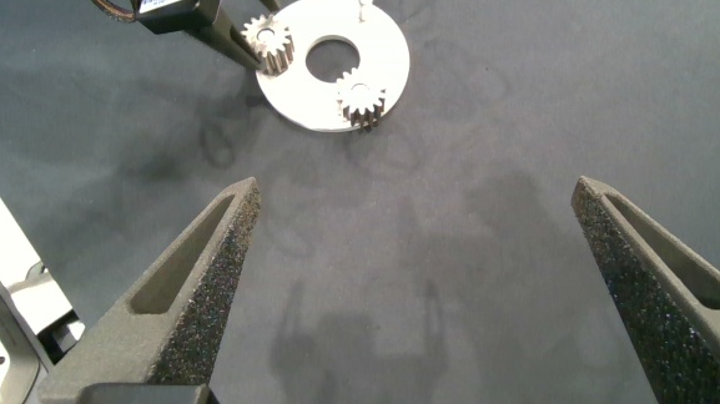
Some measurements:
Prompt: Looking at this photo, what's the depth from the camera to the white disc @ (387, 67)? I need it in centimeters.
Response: 36.4 centimeters or so.

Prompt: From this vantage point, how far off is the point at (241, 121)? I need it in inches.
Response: Close to 14.1 inches.

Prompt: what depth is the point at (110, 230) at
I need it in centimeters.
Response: It's roughly 33.4 centimeters from the lens.

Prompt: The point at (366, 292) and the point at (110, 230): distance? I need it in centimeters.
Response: Around 21.2 centimeters, point to point.

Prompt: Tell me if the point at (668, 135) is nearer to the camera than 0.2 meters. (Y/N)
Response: N

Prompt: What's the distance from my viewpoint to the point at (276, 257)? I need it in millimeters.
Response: 328 millimeters, roughly.

